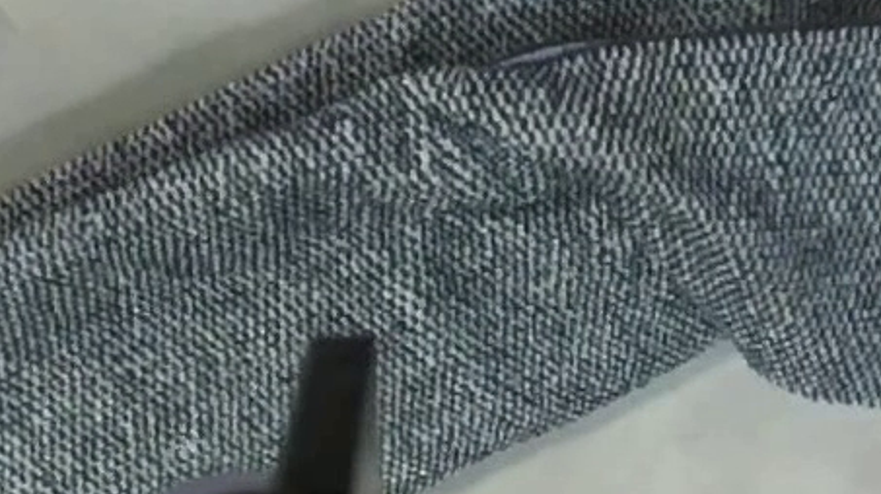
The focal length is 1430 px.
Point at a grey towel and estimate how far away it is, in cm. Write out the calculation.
Location: (411, 240)
Opposite edges: (348, 17), (456, 478)
Size in pixels = sqrt((456 - 348)**2 + (478 - 17)**2) = 473 px
Actual size ~ 13.8 cm
Depth = focal length * actual size / size in pixels = 1430 * 13.8 / 473 = 41.7 cm
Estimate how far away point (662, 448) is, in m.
0.460
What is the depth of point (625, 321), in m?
0.403
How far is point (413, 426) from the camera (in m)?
0.406
